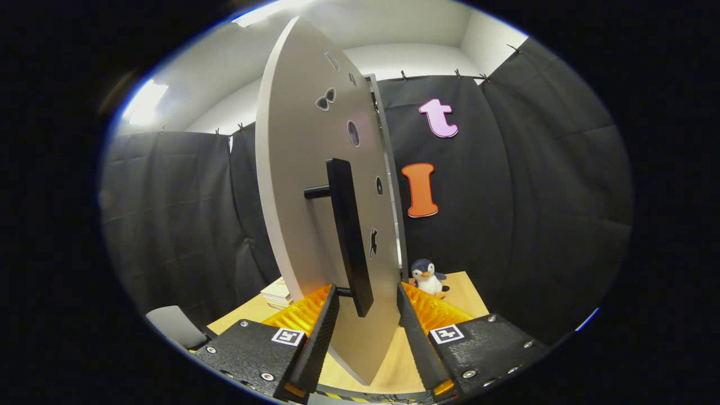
- How far does the point at (466, 120) lie from the point of view of this shot?
- about 0.831 m
- please estimate depth for the point at (450, 126)
- about 0.857 m
- Which would the camera see as farther away: the point at (414, 210) or the point at (270, 321)?
- the point at (414, 210)
- what is distance of the point at (235, 271) to the camera
- about 1.095 m
- How much is the distance from the point at (414, 210) to the point at (270, 321)?
- about 0.937 m
- Let me check the distance from the point at (439, 254) to the point at (450, 126).
- about 0.840 m
